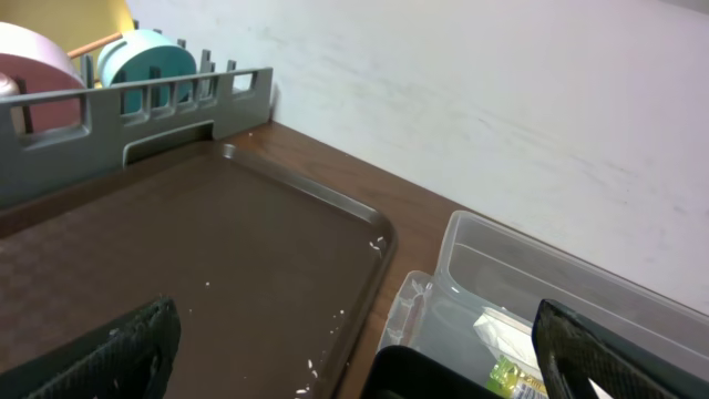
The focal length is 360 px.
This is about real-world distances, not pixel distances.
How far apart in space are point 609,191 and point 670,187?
72 mm

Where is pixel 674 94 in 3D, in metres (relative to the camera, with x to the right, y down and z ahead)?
(0.421, -0.135, 0.464)

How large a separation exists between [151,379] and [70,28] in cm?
52.4

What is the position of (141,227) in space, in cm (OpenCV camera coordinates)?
(-19.8, 2.8, 33.6)

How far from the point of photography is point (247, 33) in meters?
0.633

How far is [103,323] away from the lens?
248mm

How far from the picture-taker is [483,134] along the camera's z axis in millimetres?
562

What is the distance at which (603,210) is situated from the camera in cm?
54.3

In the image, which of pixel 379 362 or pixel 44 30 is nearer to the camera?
pixel 379 362

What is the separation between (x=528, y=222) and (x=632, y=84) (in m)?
0.237

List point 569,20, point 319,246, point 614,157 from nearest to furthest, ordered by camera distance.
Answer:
point 319,246 < point 569,20 < point 614,157

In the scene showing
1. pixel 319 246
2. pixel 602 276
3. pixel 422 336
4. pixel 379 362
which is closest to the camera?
pixel 379 362

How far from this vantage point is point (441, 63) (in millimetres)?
545

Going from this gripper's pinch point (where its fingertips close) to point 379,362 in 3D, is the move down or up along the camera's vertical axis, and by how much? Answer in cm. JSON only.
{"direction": "down", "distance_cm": 8.2}

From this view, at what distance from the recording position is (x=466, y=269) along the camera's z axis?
1.244 feet

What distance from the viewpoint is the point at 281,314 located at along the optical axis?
11.86 inches

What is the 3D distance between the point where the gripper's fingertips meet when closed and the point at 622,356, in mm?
58

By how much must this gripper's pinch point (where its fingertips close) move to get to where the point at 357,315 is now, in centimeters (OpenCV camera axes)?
(0.5, 7.1, 23.0)

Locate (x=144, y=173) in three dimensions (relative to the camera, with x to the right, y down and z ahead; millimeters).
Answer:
(-233, -28, 401)

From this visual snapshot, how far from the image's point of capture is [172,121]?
43.9 cm

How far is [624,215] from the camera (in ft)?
1.757

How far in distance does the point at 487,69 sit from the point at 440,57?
0.072 metres

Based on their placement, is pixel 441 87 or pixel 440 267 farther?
pixel 441 87

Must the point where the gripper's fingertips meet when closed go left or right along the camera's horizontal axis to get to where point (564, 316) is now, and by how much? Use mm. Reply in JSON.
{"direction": "right", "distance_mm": 49}

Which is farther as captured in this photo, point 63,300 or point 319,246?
point 319,246

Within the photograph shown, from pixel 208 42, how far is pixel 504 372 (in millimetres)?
692

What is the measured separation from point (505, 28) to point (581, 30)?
9.4cm
